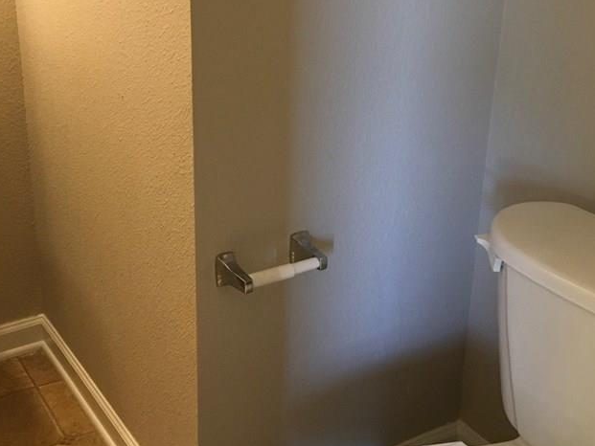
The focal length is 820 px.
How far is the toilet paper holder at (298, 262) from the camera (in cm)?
131.1
